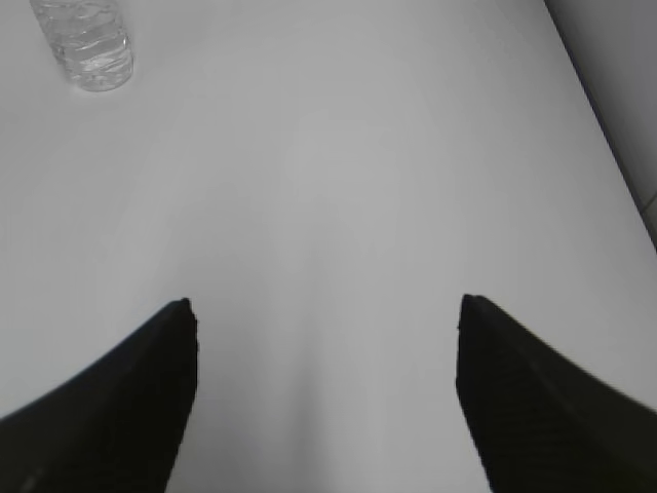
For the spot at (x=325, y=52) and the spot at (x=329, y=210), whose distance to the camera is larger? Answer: the spot at (x=325, y=52)
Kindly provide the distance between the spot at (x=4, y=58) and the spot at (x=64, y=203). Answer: 0.215 m
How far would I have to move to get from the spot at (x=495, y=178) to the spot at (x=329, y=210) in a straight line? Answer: 0.162 m
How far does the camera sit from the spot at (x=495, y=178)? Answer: 0.472 m
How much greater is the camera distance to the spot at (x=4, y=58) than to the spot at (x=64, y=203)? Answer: 0.097 m
